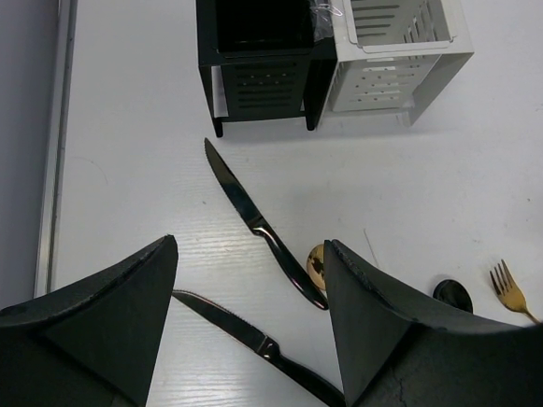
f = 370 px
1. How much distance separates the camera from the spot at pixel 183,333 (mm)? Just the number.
351
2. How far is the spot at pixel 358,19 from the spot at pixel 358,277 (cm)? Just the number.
32.9
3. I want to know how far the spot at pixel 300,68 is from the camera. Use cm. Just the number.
30.0
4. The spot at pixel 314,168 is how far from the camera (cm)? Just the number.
39.5
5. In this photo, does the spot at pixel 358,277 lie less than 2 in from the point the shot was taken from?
No
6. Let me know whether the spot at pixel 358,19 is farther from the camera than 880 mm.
No
